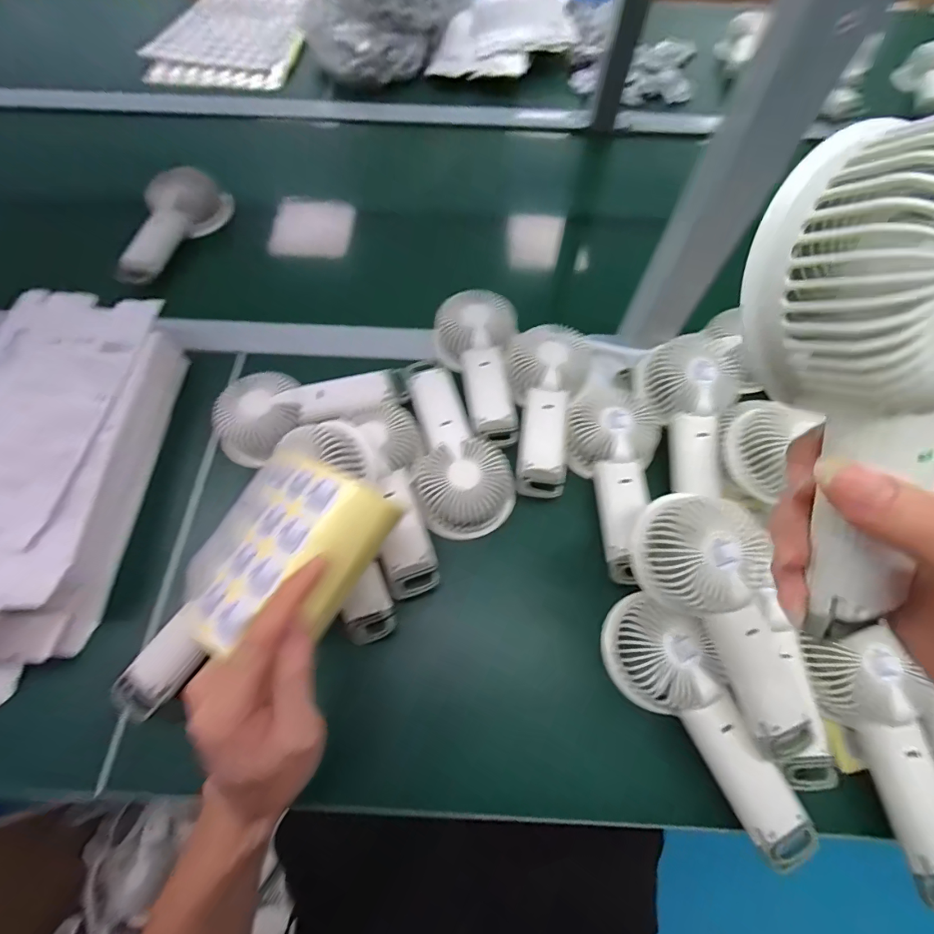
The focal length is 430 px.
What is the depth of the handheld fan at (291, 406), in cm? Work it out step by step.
Opposite edges: (223, 450), (391, 370)
Real span ~ 18.8 cm
Apparent span = sqrt((391 - 223)**2 + (450 - 370)**2) = 186 px
Distance = focal length * real span / apparent span = 430 * 18.8 / 186 = 43.5 cm
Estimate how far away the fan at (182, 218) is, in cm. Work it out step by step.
Opposite edges: (117, 279), (227, 193)
Real span ~ 17.7 cm
Apparent span = sqrt((227 - 117)**2 + (279 - 193)**2) = 140 px
Distance = focal length * real span / apparent span = 430 * 17.7 / 140 = 54.4 cm
